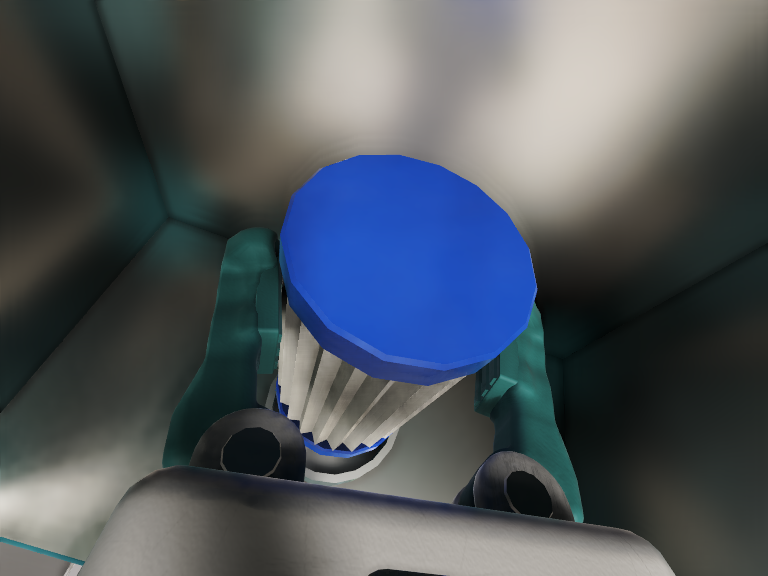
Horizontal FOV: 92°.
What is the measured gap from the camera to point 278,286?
3.78 inches

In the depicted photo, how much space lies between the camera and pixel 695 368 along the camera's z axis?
0.189 m

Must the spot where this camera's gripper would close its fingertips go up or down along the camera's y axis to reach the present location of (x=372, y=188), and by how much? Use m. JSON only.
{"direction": "up", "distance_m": 0.026}

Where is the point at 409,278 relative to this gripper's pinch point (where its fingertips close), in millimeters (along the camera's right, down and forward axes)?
(5, -2, -39)

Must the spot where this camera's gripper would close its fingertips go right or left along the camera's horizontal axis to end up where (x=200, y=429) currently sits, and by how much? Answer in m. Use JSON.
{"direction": "left", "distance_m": 0.033}

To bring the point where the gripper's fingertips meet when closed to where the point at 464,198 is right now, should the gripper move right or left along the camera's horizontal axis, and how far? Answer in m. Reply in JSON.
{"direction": "right", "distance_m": 0.022}

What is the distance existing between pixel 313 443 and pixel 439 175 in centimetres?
12.3

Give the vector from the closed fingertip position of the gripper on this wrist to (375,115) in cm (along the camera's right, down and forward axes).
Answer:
(-0.5, -8.1, 5.1)

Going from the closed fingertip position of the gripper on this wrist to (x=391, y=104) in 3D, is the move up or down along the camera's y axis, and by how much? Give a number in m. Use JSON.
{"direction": "up", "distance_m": 0.083}

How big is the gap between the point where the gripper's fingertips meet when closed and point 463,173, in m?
0.094

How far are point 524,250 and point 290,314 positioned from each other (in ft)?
0.212

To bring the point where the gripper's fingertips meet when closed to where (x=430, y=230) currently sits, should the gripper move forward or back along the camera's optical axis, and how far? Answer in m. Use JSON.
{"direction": "back", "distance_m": 0.029}

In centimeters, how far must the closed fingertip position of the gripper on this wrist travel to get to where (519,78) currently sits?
10.1

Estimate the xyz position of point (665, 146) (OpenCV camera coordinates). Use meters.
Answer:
(0.117, -0.059, 0.153)

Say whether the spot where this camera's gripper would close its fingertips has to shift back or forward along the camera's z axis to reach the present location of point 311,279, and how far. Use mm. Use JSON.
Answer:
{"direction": "back", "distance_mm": 45}

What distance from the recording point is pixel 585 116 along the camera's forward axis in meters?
0.151

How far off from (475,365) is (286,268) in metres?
0.047

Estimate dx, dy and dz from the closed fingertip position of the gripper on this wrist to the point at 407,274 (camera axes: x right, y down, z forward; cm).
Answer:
(0.4, -0.3, -3.8)

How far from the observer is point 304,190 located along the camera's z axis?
0.298 feet

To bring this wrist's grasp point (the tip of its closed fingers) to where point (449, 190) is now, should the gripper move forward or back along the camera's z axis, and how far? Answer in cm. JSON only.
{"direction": "back", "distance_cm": 1.8}
